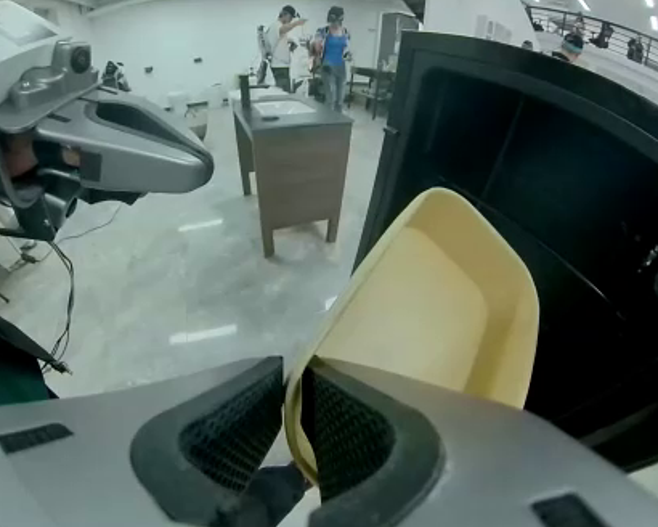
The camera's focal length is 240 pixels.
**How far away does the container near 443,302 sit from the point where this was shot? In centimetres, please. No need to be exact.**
17

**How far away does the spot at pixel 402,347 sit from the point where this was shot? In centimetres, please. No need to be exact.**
16

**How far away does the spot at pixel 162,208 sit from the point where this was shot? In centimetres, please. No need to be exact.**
162

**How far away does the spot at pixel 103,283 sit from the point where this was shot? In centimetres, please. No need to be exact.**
108

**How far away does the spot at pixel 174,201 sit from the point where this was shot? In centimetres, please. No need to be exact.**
170

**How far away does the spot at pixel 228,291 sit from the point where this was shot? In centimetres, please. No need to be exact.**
120

